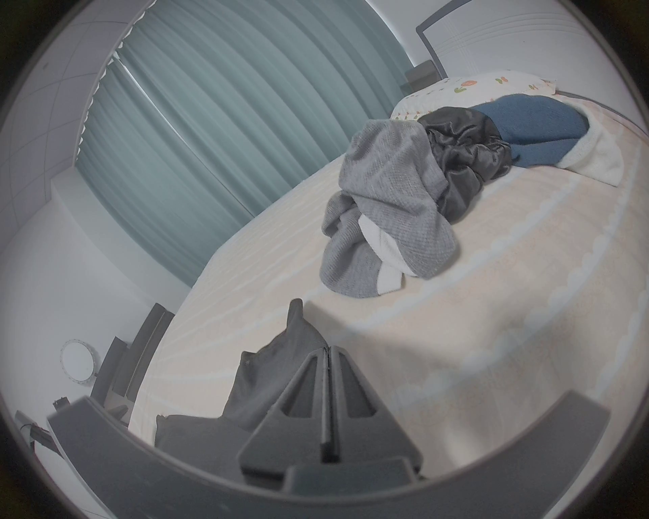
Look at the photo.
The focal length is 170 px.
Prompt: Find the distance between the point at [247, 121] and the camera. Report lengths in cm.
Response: 102.3 cm

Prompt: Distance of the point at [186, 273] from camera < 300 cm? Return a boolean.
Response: true

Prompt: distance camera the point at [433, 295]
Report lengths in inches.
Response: 5.6 in

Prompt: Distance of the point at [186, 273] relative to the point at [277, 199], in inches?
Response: 71.8 in

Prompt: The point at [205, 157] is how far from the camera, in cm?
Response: 116.9 cm

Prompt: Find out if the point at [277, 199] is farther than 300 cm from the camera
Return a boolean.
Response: false

